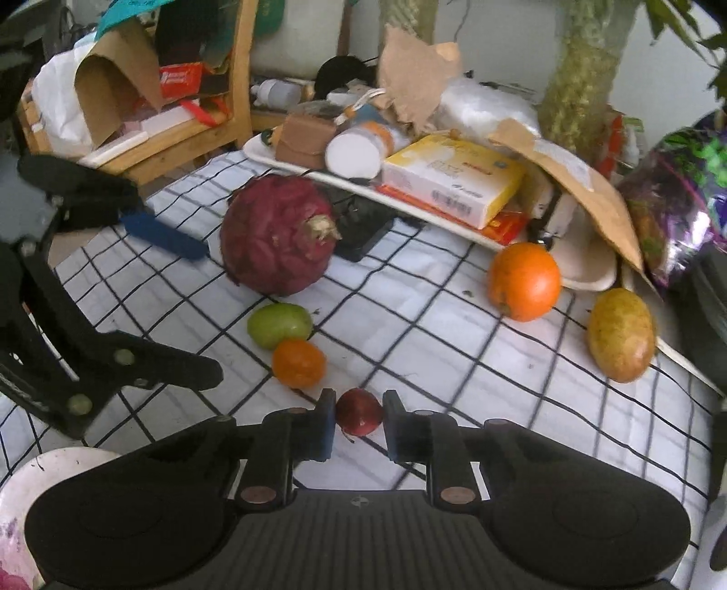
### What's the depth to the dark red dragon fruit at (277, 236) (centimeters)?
18.4

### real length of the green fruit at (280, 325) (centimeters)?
3.8

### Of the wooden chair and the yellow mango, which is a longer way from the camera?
wooden chair

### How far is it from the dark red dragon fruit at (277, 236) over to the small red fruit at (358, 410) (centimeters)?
10.5

